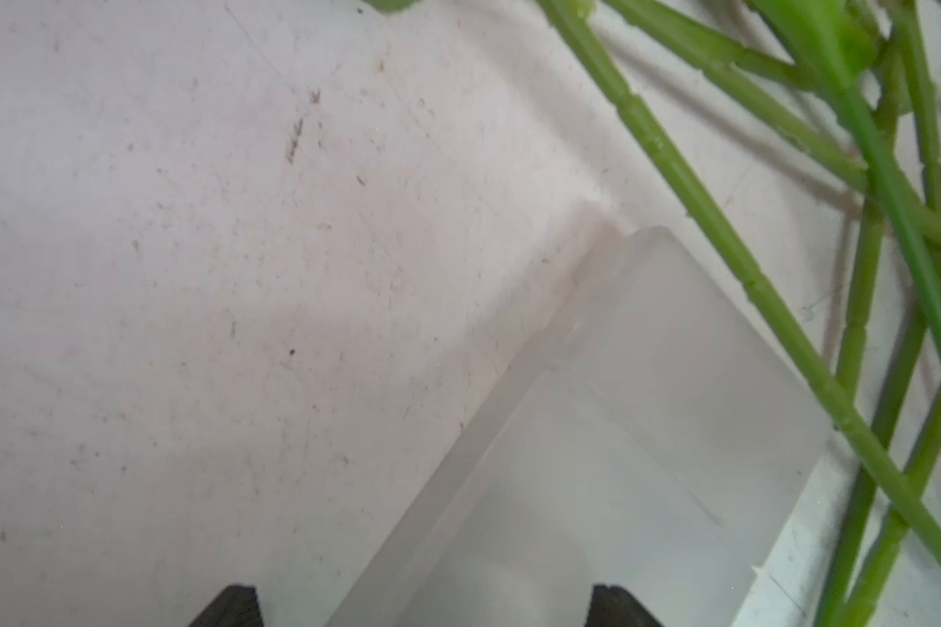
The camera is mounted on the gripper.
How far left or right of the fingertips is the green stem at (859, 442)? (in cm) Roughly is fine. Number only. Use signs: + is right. 12
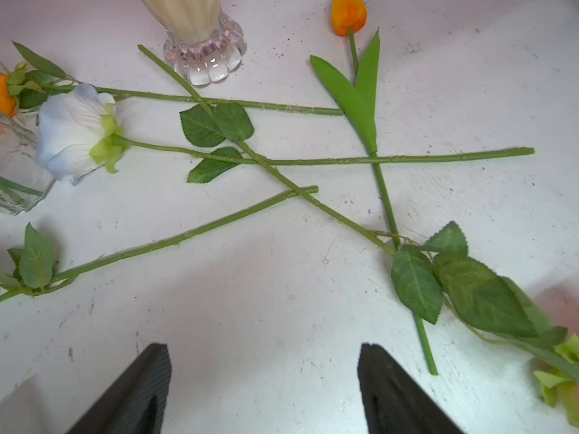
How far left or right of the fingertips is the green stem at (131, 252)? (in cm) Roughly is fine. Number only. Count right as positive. -11
